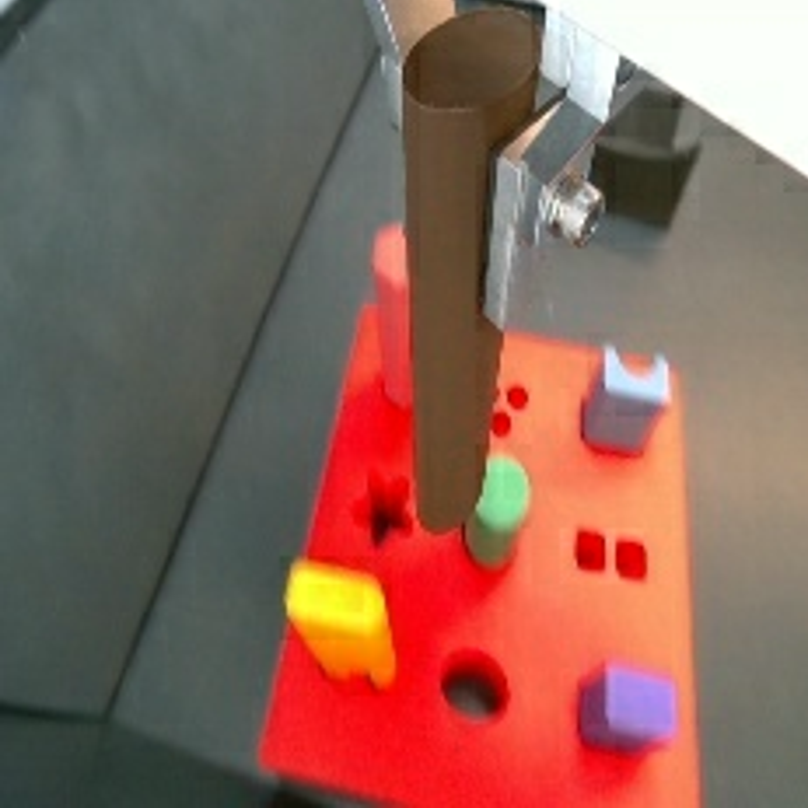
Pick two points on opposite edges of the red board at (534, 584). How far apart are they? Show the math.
True size ~ 22.9 cm
Edges: (308, 544), (690, 612)
Size in pixels = sqrt((690 - 308)**2 + (612 - 544)**2) = 388 px
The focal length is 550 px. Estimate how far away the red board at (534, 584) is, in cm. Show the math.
Distance = focal length * true size / size in pixels = 550 * 22.9 / 388 = 32.5 cm
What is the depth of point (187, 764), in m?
0.315
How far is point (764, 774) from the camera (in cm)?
32.9
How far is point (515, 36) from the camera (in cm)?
12.2
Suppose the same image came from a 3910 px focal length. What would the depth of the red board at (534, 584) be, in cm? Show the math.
Distance = focal length * true size / size in pixels = 3910 * 22.9 / 388 = 230.8 cm
